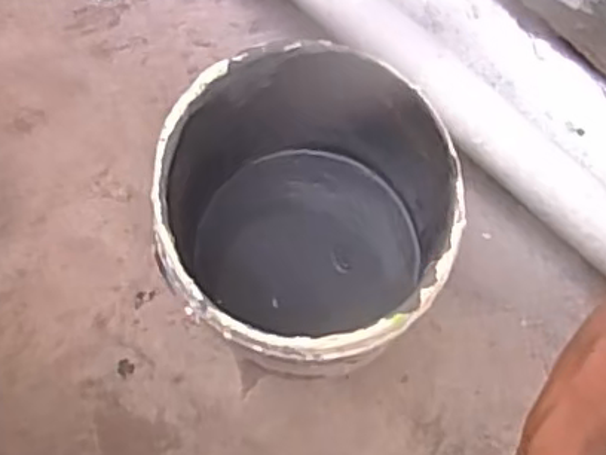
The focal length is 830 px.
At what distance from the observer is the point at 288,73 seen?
0.498 metres

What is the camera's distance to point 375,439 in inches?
23.24

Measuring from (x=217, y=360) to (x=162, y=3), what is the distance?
12.00 inches

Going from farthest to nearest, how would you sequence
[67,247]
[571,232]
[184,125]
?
[67,247]
[571,232]
[184,125]

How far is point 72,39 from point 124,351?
26.6cm

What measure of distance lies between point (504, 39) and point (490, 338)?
0.247 meters

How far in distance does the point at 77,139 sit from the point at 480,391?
1.201ft

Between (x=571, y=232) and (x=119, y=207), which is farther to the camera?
(x=119, y=207)

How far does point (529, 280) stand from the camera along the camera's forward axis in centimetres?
62.7

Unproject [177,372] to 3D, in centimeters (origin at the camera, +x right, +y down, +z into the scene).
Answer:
(-9.1, 10.5, 60.6)

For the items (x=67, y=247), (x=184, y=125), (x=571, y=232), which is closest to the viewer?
(x=184, y=125)

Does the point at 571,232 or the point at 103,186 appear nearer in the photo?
the point at 571,232

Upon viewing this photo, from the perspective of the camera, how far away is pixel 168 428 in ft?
1.939

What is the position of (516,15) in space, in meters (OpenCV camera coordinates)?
(0.175, -0.174, 0.681)

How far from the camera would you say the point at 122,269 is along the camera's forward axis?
628 mm

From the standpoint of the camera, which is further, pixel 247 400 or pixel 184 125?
pixel 247 400

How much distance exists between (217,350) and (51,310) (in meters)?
0.126

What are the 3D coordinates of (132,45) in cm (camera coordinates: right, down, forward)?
(-14.1, -15.0, 69.2)

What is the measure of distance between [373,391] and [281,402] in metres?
0.066

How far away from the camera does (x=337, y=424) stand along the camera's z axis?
59.1 centimetres

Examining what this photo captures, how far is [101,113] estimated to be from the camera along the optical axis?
67.4cm

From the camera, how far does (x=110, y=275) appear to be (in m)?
0.626

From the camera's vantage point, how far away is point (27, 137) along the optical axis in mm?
662
